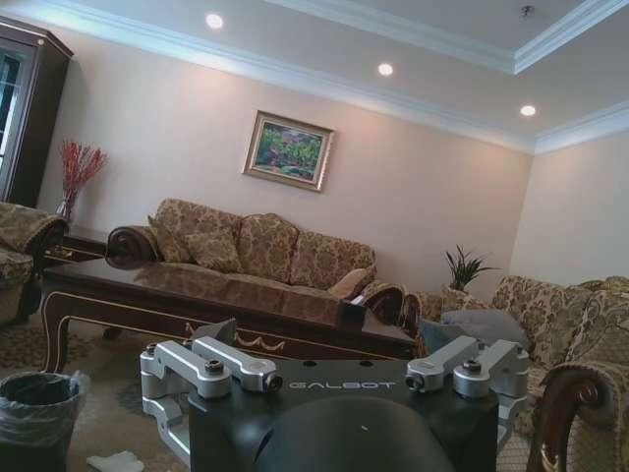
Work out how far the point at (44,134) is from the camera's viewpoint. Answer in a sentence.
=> The camera is separated from the point at (44,134) by 3.418 m.
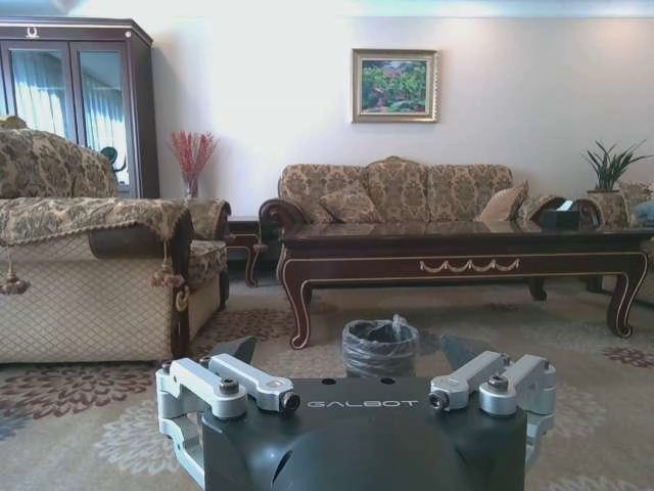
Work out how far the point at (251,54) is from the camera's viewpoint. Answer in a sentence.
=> The camera is separated from the point at (251,54) by 3.584 m.
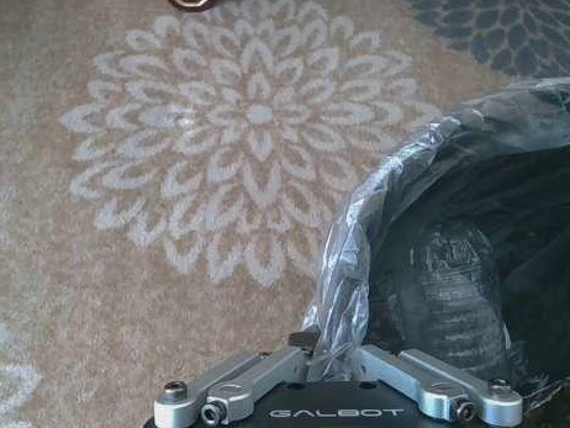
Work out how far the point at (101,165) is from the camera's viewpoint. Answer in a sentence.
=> The camera is separated from the point at (101,165) by 0.546 m.
